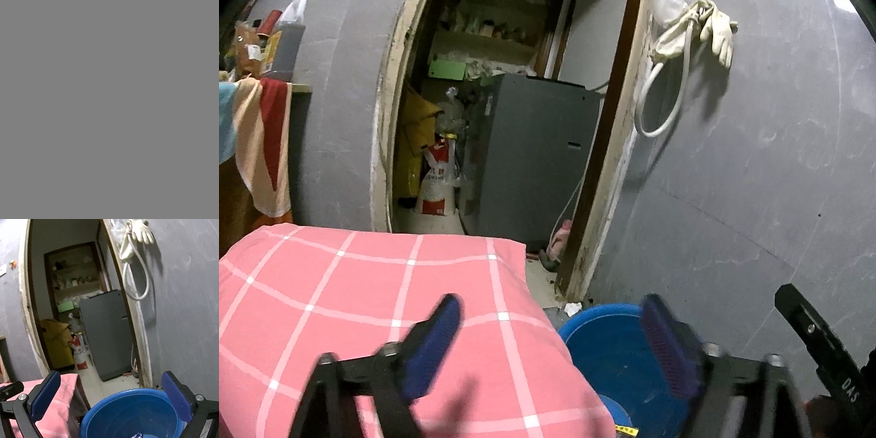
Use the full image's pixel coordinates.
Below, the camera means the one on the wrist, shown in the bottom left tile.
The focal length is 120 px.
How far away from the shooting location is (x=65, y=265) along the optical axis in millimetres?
1867

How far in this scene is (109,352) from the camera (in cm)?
115.8

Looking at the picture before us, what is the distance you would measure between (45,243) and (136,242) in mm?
1865

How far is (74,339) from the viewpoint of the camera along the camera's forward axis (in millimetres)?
1640

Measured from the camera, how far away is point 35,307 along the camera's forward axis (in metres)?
0.780

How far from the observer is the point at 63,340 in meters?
1.604

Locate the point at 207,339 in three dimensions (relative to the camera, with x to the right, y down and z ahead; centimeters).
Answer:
(41.0, 3.6, 38.6)

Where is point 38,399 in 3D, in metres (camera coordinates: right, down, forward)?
(-0.050, 0.049, 0.063)

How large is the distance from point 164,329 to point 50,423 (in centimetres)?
74.0

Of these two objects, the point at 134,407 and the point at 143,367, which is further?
the point at 143,367

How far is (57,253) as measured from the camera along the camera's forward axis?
175.8 cm

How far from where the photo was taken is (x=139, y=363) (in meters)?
0.921

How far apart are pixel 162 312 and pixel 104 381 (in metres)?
0.915

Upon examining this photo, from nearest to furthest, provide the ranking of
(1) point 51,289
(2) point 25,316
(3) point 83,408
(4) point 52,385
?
(4) point 52,385, (3) point 83,408, (2) point 25,316, (1) point 51,289

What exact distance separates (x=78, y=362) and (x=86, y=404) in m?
1.220

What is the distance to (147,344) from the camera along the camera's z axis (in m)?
0.817
